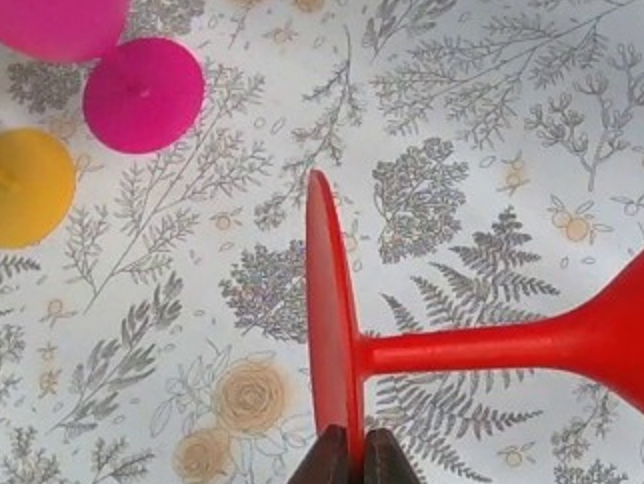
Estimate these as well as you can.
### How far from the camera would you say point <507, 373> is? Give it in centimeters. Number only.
39.0

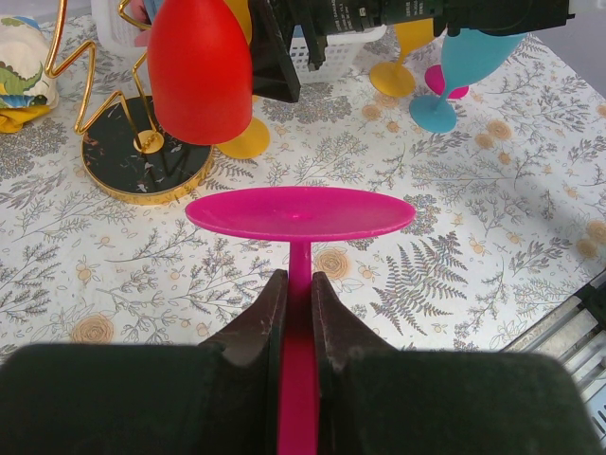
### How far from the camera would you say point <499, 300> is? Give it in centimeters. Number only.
44.1

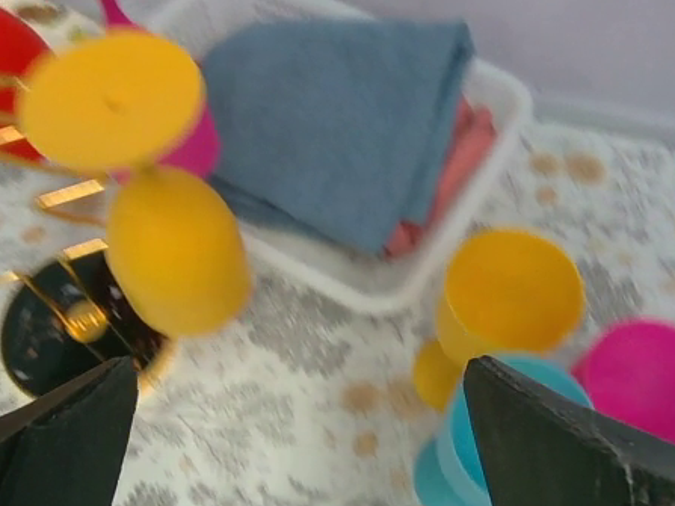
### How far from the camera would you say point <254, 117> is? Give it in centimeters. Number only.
55.1

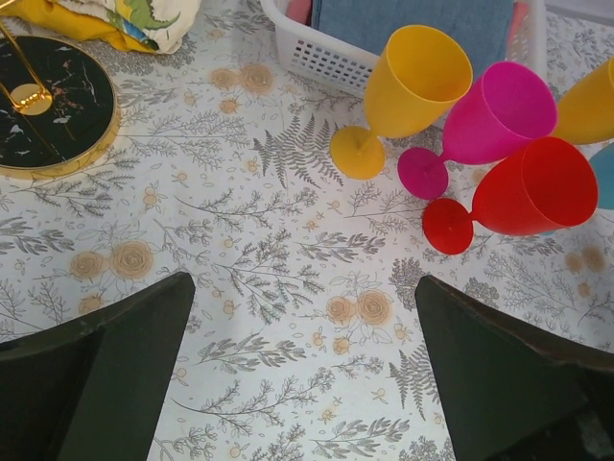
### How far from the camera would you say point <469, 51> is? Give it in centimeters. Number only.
46.7

